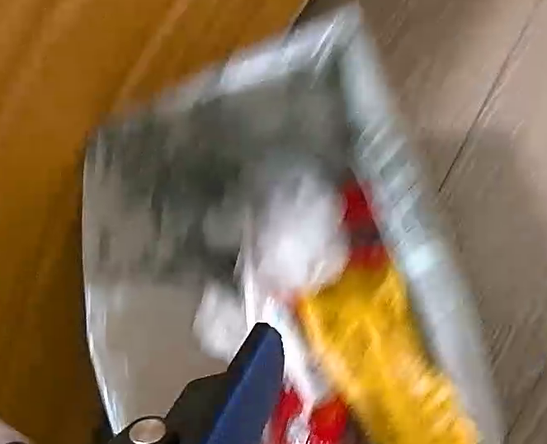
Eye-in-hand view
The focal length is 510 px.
Q: what depth is the surface at 461,375 at
Roughly is fine.
A: about 8 inches
Q: Depth to the surface at 35,256, please. Roughly is fine.
A: about 14 inches
Q: need distance the surface at 77,234 to the surface at 492,339
Roughly is fine.
A: about 13 inches
Q: Is it the case that the surface at 456,73 lies farther from the camera than the surface at 122,88?
A: yes
Q: Any idea how far the surface at 456,73 is from the surface at 122,88? Roughly is fine.
A: about 11 inches
Q: What is the distance between the camera and the surface at 77,234? Roughly is fine.
A: about 15 inches
Q: What is the true 3D distance from the surface at 15,349 to the surface at 35,256? Roughly is fine.
A: about 3 inches
